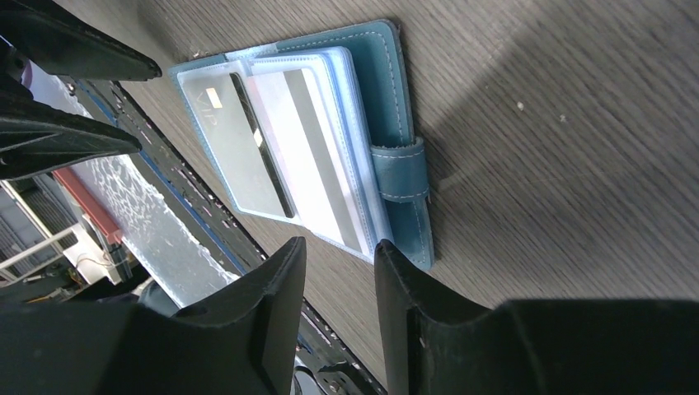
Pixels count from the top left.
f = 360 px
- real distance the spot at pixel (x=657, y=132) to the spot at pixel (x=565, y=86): 2.4 cm.
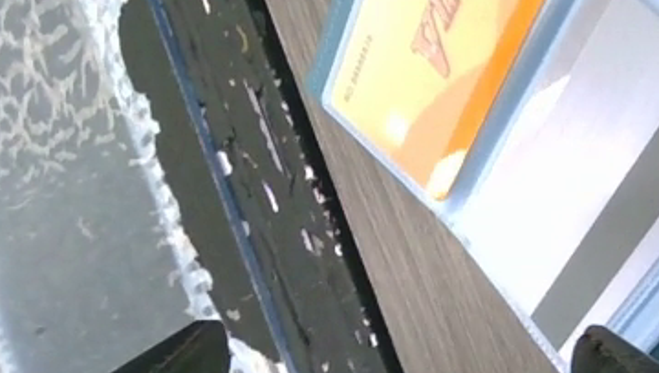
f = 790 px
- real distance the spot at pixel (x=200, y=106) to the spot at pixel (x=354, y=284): 11.1 cm.
